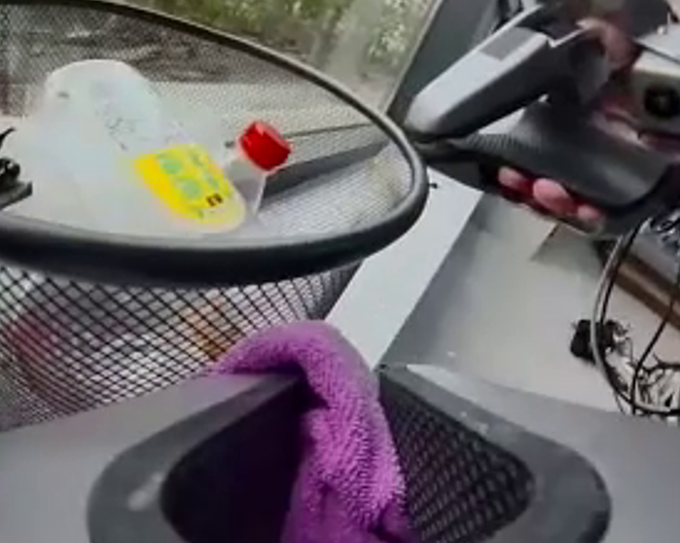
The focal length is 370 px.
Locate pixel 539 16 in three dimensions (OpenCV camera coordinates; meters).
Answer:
(0.101, -0.122, 0.145)

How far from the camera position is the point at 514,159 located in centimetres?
15.2

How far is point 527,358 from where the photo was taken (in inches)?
47.42

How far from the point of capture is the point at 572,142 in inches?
5.90

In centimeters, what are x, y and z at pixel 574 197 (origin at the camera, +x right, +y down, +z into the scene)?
(10.4, -2.9, 14.8)

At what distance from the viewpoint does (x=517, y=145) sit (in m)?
0.15

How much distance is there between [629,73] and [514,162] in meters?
0.07

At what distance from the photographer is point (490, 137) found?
155 mm

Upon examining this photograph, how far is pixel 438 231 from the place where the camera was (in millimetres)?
758

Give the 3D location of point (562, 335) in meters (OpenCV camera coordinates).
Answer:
(0.862, 0.280, 1.377)

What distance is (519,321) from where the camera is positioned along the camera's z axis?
4.458ft

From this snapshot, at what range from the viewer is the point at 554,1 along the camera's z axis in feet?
0.47

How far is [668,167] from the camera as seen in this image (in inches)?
5.33
